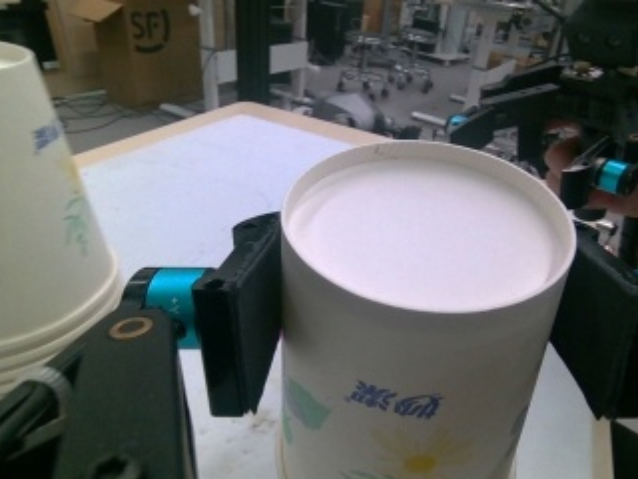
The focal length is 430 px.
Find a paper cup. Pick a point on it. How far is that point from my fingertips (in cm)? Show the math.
Where the fingertips would meet: pixel (407, 267), depth ≈ 11.4 cm
Paper cup: pixel (431, 240), depth ≈ 8.7 cm
Forward = object depth - fingertip depth = 8.7 - 11.4 = -2.7 cm
Right of the fingertips ≈ 0.3 cm
Down from the fingertips ≈ -0.7 cm
Total distance = √(forward² + right² + down²) = √((-2.7)² + 0.3² + (-0.7)²) = 2.8 cm
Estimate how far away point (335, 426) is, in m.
0.088
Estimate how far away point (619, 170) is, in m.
0.200
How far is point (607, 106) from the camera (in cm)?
24.7
